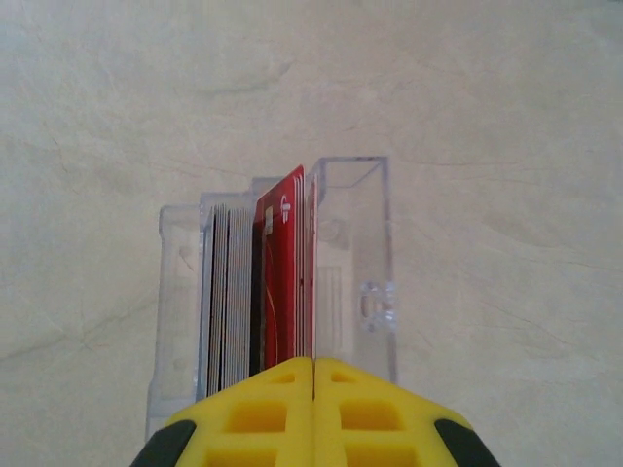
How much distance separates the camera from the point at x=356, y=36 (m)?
0.250 m

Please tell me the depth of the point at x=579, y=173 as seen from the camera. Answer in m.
0.242 m

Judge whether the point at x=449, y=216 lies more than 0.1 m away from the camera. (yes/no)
Yes

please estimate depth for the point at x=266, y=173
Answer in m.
0.229 m

